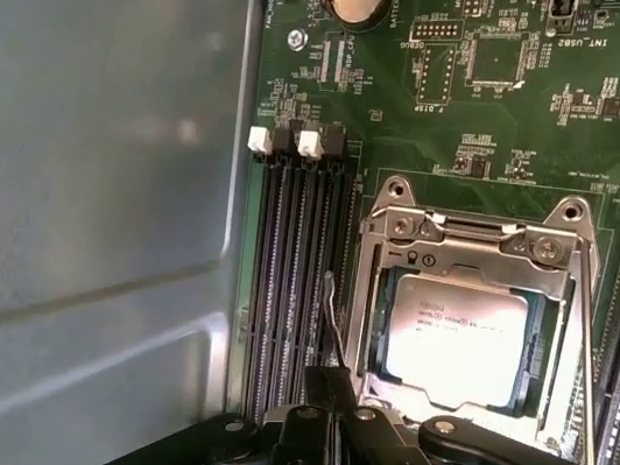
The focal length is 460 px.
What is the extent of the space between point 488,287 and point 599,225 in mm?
38

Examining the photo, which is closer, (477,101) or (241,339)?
(477,101)

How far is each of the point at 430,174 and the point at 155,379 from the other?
0.124 metres

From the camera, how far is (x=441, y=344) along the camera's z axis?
0.158m

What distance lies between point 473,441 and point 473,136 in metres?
0.096

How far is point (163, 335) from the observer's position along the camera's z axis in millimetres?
164

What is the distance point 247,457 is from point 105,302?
0.064 meters

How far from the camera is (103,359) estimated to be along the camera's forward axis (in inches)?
5.43

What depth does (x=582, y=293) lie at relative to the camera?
0.140 metres

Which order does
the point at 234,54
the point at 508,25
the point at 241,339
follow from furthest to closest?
the point at 241,339, the point at 234,54, the point at 508,25

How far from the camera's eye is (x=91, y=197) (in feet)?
0.405

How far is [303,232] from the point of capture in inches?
7.06

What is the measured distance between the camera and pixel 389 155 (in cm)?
16.7

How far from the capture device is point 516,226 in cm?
14.9

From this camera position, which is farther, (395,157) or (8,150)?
(395,157)

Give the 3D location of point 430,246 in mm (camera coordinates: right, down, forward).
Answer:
(41, 5, 157)

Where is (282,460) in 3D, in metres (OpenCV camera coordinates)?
(-0.005, 0.044, 0.087)

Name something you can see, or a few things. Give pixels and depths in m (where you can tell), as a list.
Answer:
- metal-framed socket (385, 235): 0.166 m
- thin wire socket lever (330, 304)
- cpu (460, 333): 0.155 m
